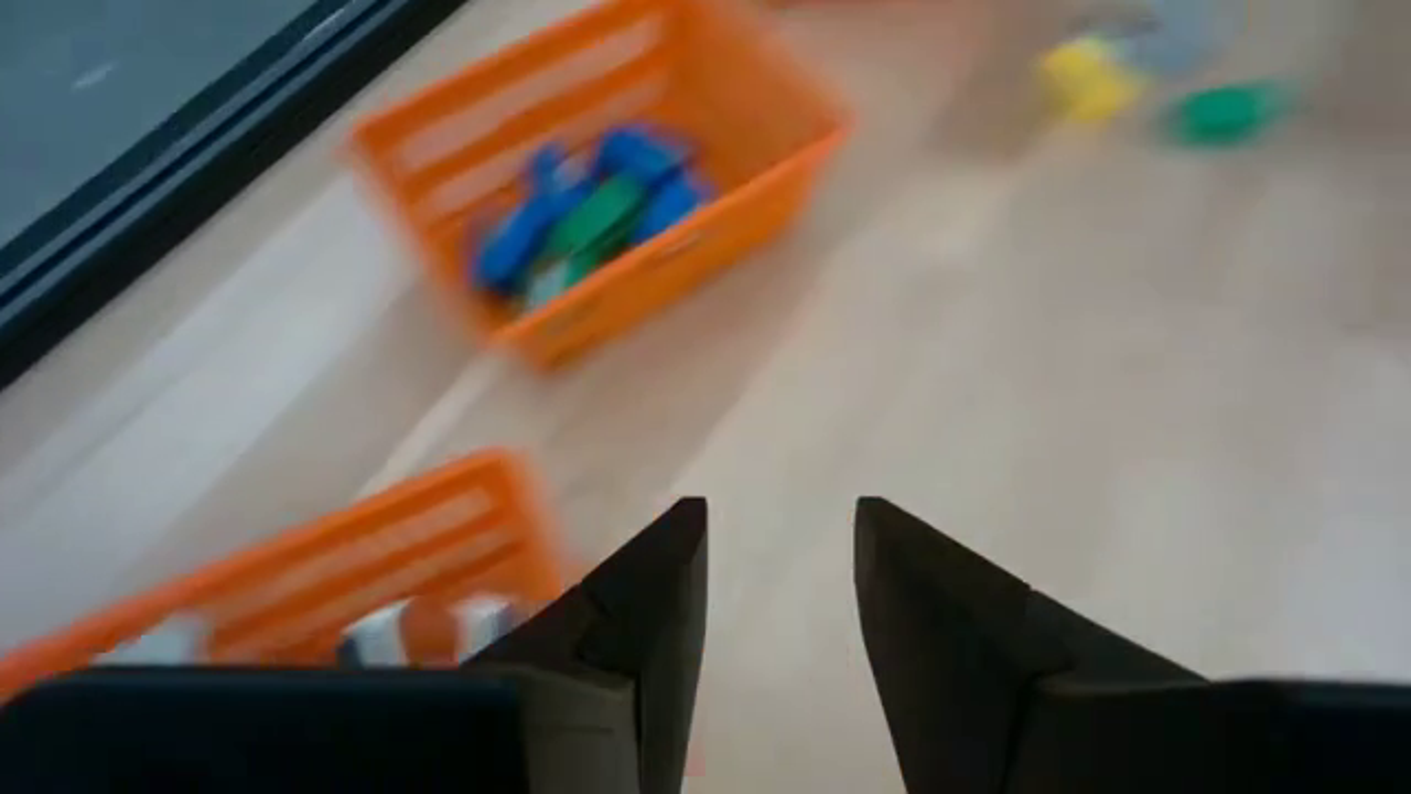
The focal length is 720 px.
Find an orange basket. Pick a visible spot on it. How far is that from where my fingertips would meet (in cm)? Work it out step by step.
Where the fingertips would meet: pixel (778, 529), depth ~ 11.0 cm
Orange basket: pixel (677, 65), depth ~ 31.4 cm
Ahead = object depth - fingertip depth = 31.4 - 11.0 = 20.4 cm
Right of the fingertips ~ -2.5 cm
Down from the fingertips ~ -16.9 cm
Total distance = sqrt(ahead**2 + right**2 + down**2) = sqrt(20.4**2 + (-2.5)**2 + (-16.9)**2) = 26.6 cm
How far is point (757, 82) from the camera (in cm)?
28.3
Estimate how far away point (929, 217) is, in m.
0.308
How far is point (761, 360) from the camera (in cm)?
28.1
